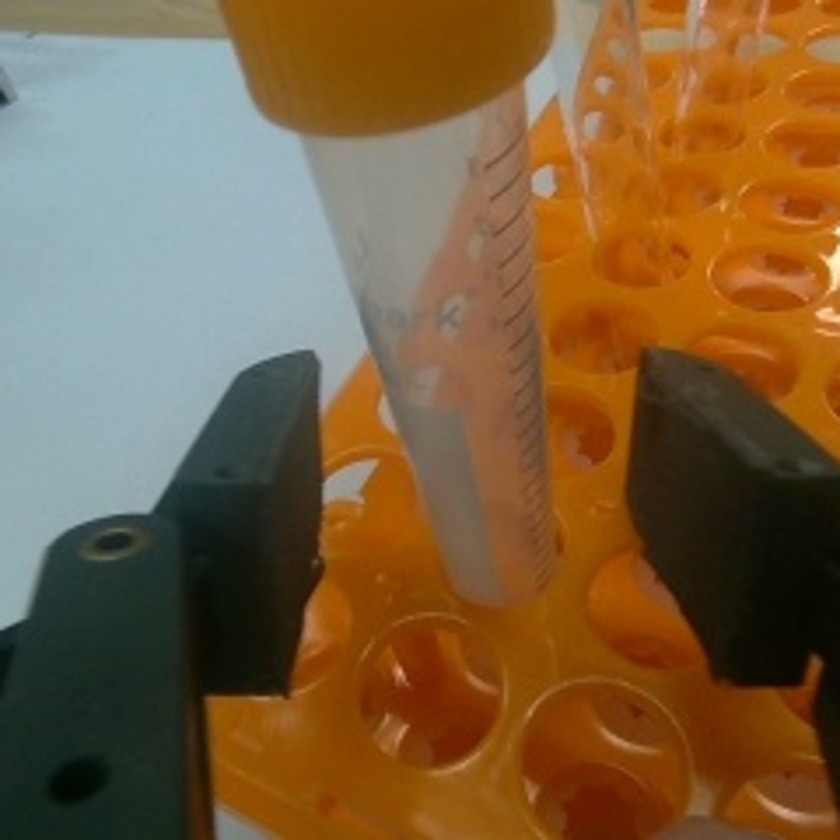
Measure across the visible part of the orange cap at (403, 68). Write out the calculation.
Actual span ≈ 1.9 cm
Edge pixels: (243, 68), (530, 68)
Apparent span = 530 - 243 = 287 px
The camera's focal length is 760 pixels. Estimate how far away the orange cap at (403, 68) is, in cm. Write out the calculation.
Distance = focal length · actual span / apparent span = 760 · 1.9 / 287 = 5.0 cm
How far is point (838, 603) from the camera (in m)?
0.069
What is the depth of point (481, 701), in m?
0.101
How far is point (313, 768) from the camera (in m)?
0.093
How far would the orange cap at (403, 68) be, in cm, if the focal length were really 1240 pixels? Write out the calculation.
Distance = focal length · actual span / apparent span = 1240 · 1.9 / 287 = 8.2 cm
